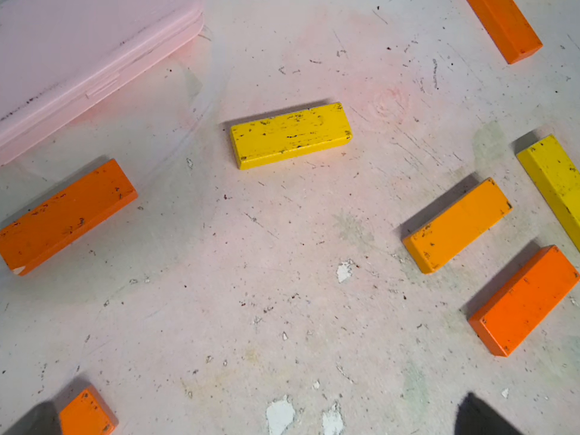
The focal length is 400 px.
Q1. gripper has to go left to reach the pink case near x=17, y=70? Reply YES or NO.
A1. YES

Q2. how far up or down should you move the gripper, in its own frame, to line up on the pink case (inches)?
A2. 1.0 up

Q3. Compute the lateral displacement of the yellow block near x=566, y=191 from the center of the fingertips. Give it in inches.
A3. 9.5 right

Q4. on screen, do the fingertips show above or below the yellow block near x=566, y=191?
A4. below

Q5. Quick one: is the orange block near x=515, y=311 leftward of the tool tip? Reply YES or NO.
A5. NO

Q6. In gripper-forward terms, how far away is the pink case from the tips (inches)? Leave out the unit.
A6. 8.2

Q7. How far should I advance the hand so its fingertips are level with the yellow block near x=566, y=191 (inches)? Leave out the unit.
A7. 8.4

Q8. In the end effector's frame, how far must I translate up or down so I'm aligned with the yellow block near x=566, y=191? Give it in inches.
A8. 2.5 down

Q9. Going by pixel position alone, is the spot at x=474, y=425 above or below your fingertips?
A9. below

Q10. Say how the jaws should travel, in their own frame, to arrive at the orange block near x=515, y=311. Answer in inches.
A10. 7.2 right, 4.7 down and 5.9 forward

